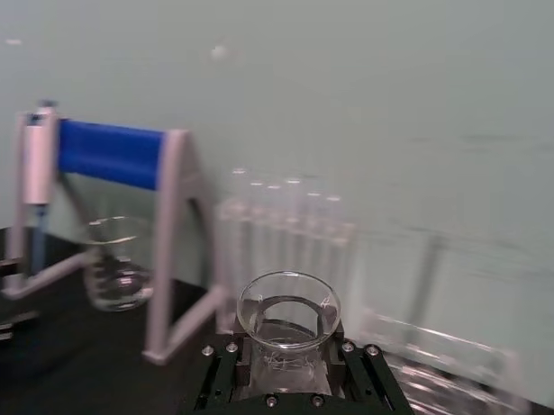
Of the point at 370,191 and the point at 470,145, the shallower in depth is the point at 470,145.
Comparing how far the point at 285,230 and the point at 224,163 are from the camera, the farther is the point at 224,163.
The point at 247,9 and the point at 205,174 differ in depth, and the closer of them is the point at 247,9.
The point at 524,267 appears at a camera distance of 35.9 cm.
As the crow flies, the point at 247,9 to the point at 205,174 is 21.7 cm.
